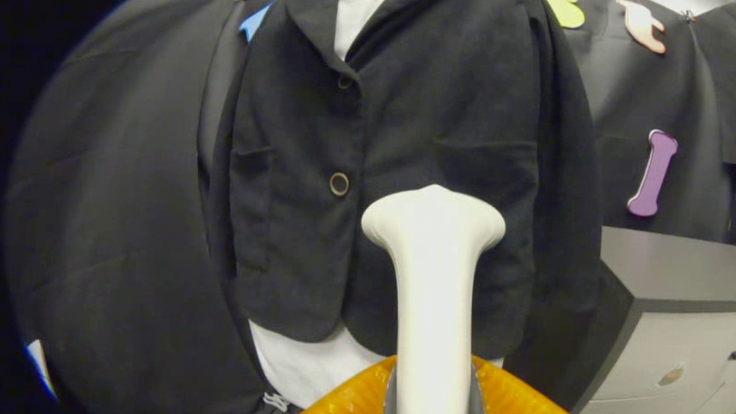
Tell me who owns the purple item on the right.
Can't tell from the photo.
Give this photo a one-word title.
Clothing
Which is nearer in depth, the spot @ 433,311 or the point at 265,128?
The spot @ 433,311 sits closer.
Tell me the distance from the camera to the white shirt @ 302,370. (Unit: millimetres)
290 millimetres, roughly.
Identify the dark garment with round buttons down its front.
It is a black jacket.
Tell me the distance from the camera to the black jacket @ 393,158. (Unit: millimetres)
Estimated at 264 millimetres.
